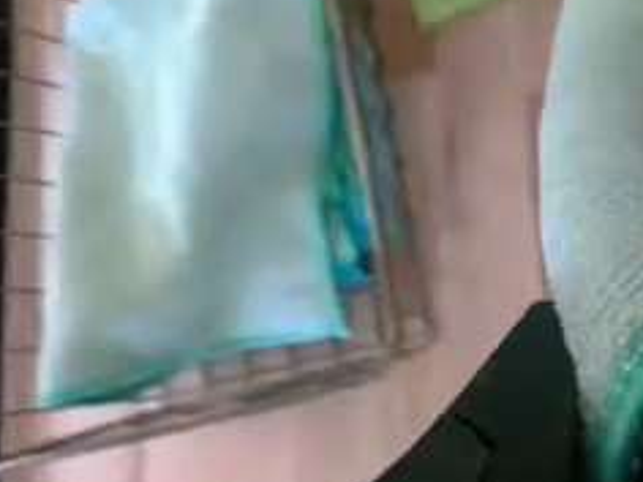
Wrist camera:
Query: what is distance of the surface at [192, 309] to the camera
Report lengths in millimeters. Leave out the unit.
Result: 446
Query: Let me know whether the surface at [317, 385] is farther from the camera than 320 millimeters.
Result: Yes.
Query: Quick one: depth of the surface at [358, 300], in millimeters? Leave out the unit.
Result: 455
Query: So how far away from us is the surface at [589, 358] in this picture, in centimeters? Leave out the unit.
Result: 8.4
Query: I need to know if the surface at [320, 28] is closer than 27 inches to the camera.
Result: Yes.
